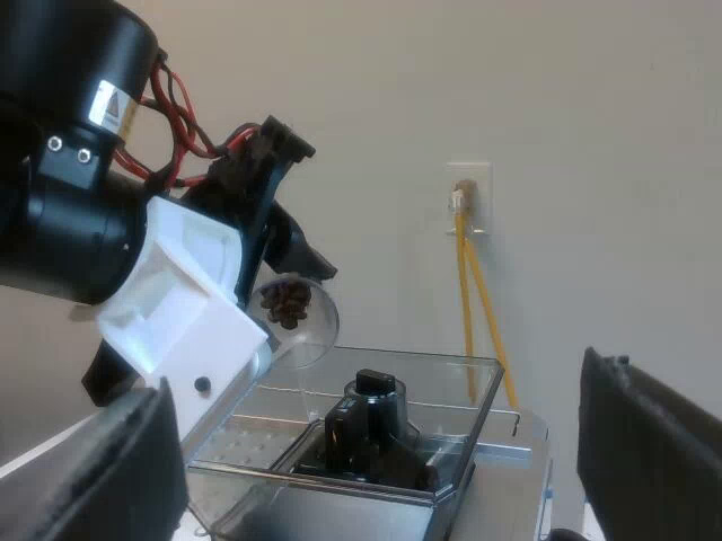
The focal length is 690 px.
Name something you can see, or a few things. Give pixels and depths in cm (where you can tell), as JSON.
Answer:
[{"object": "glass", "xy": [299, 321]}, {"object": "socket", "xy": [466, 192], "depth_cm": 106.9}, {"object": "open hopper", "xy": [372, 389], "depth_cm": 37.4}]

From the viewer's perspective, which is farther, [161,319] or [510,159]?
[510,159]

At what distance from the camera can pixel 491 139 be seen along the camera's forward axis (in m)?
1.042

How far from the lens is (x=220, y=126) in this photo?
1183 millimetres

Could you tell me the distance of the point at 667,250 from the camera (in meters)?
0.998

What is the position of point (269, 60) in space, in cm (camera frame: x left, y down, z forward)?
(16.6, -36.2, 112.5)

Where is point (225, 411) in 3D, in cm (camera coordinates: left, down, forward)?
(5.7, 5.1, 27.2)

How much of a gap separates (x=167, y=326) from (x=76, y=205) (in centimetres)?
5.7

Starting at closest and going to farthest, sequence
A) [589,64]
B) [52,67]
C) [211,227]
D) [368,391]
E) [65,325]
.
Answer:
1. [52,67]
2. [211,227]
3. [368,391]
4. [589,64]
5. [65,325]

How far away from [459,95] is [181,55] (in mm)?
483

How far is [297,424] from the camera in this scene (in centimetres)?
39.8

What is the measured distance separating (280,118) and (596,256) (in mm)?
550

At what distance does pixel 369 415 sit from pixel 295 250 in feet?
0.304

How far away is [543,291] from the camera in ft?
3.507

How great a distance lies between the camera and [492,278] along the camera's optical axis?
3.581 feet

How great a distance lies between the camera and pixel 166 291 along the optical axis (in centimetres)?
27.2

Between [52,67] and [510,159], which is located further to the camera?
[510,159]

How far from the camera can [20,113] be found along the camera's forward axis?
25.2 centimetres
